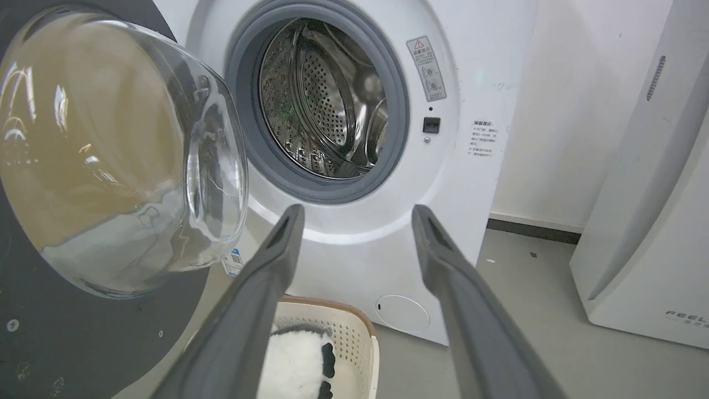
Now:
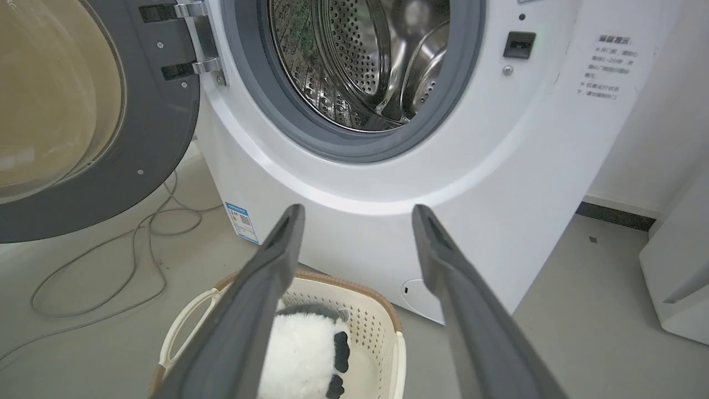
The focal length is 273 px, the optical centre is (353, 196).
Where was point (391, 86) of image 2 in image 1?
[357, 137]
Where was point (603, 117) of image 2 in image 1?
[486, 168]
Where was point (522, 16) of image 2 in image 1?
[430, 108]
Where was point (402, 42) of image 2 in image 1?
[363, 105]
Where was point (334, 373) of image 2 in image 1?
[323, 379]
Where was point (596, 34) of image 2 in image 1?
[472, 120]
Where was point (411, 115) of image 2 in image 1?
[374, 160]
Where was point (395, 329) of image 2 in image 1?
[371, 335]
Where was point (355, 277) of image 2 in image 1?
[336, 301]
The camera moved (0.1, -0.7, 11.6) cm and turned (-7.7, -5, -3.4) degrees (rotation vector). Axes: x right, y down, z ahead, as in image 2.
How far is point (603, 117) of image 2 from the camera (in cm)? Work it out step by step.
Match in image 1: (486, 168)
Lens distortion: too large to triangulate
Estimated depth ≈ 22.3 cm
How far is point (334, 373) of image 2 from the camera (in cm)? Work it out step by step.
Match in image 1: (323, 379)
Lens distortion: small
With the camera's turn undone = (323, 379) rotated by (7.7, 5, 3.4) degrees = (339, 328)
Disparity in y = 328 − 373 = -45 px
Pixels from centre = 328 − 196 = 132 px
Depth = (focal length × move down − pixels from centre × move ahead) ÷ disparity = (273 × (-0.7) − 132 × 11.6) ÷ (-45) = (-191.1 − 1531.2) ÷ (-45) = -1722.3 ÷ (-45) = 38.3 cm
